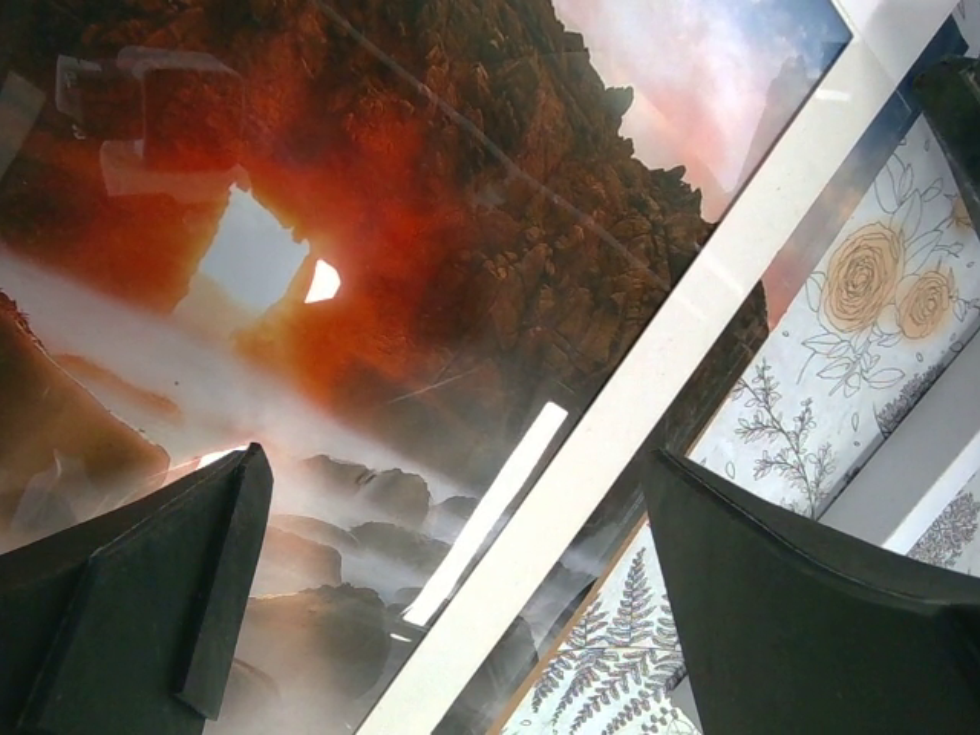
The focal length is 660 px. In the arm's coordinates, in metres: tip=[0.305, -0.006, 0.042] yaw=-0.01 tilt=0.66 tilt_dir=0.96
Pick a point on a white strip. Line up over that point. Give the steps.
White strip: at (816, 144)
Spot straight below the gripper: (410, 408)
Gap right in the image ≈ 0.131 m
Gap up in the image ≈ 0.066 m
Image right, in the arm's axes = (cos(yaw), sin(yaw)) = (cos(-0.01), sin(-0.01)) = (1.000, -0.010)
Image up, in the arm's axes = (-sin(yaw), cos(yaw)) = (0.010, 1.000)
Move = gap right * image right + gap up * image up = 0.131 * (1.000, -0.010) + 0.066 * (0.010, 1.000) = (0.132, 0.065) m
Target = tip + move = (0.305, -0.006) + (0.132, 0.065) = (0.437, 0.059) m
Length of the move = sqrt(0.132^2 + 0.065^2) = 0.147 m
Lined up already (within 0.02 m)? 0.147 >= 0.02, so no
